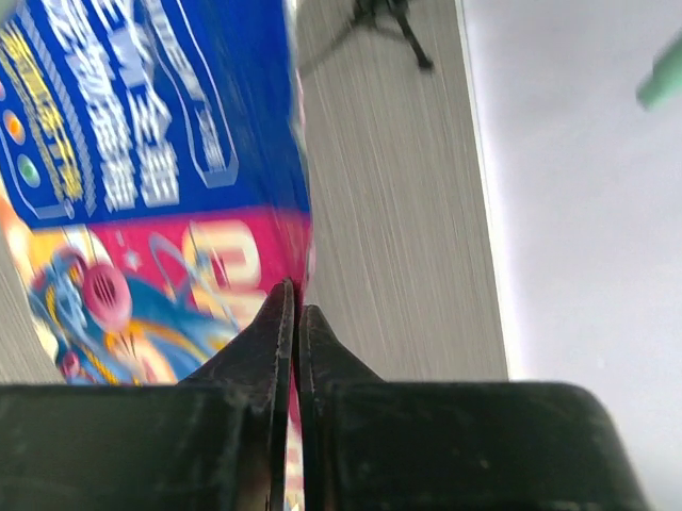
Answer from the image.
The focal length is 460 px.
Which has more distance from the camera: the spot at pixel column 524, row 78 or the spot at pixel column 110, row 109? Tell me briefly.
The spot at pixel column 524, row 78, I'd say.
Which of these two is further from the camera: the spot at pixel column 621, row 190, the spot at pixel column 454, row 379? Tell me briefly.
The spot at pixel column 454, row 379 is further.
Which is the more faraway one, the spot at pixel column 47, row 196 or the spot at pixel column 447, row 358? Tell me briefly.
I'd go with the spot at pixel column 447, row 358.
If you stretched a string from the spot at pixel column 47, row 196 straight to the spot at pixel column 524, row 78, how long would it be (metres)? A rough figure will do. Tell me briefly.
The distance is about 0.52 m.
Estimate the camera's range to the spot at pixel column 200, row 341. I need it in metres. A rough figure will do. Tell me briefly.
Maybe 0.17 m.
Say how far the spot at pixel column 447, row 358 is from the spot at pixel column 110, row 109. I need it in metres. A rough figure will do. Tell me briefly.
I get 0.53 m.
